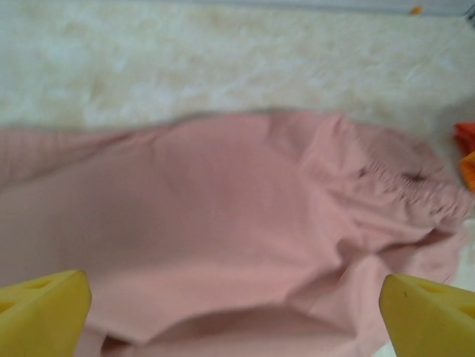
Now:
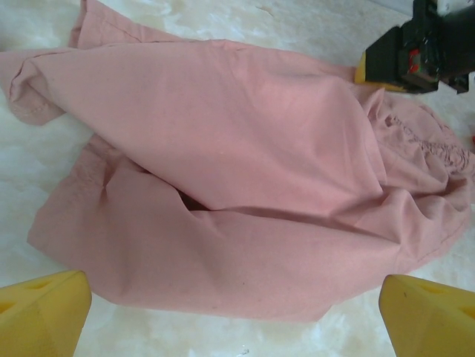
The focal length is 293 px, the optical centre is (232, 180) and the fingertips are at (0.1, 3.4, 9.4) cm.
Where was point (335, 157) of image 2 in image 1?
[286, 228]
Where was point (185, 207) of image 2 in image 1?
[99, 356]
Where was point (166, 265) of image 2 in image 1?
out of view
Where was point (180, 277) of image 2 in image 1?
out of view
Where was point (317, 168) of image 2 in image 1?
[264, 246]
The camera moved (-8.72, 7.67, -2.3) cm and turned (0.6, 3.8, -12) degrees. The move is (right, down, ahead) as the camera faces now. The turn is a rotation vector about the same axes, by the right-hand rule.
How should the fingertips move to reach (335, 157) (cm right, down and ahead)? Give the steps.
In image 1: (286, 228)
Lens distortion: small
Corrected for the turn = (286, 228) rotated by (-0.6, -3.8, 12) degrees = (255, 239)
Parallax in y = 239 - 157 = 82 px
Pixels from centre = 239 - 180 = 59 px
Depth = (focal length × move down - pixels from centre × move ahead) / parallax = (293 × 7.67 - 59 × (-2.3)) / 82 = (2247.31 - (-135.7)) / 82 = 2383.01 / 82 = 29.1 cm
Right of the camera = (x - centre x) × depth / focal length = (335 - 232) × 29.1 / 293 = 10.2 cm
Down from the camera = (y - centre y) × depth / focal length = (157 - 180) × 29.1 / 293 = -2.3 cm
Offset = (right, down, depth) - fingertips = (10.2, -2.3, 29.1) - (0.1, 3.4, 9.4) = (10.1, -5.7, 19.7) cm
Is that point where the fingertips would close? no
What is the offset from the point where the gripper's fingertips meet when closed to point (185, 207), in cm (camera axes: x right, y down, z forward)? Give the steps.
In image 1: (99, 356)
Lens distortion: small
Corrected for the turn = (99, 356) rotated by (-0.6, -3.8, 12) degrees = (38, 332)
Parallax in x = 38 - 185 = -147 px
Pixels from centre = 38 - 232 = -194 px
Depth = (focal length × move right - pixels from centre × move ahead) / parallax = (293 × (-8.72) - (-194) × (-2.3)) / (-147) = (-2554.96 - 446.2) / (-147) = -3001.16 / (-147) = 20.4 cm
Right of the camera = (x - centre x) × depth / focal length = (185 - 232) × 20.4 / 293 = -3.3 cm
Down from the camera = (y - centre y) × depth / focal length = (207 - 180) × 20.4 / 293 = 1.9 cm
Offset = (right, down, depth) - fingertips = (-3.3, 1.9, 20.4) - (0.1, 3.4, 9.4) = (-3.4, -1.5, 11.0) cm
Is that point where the fingertips would close? no
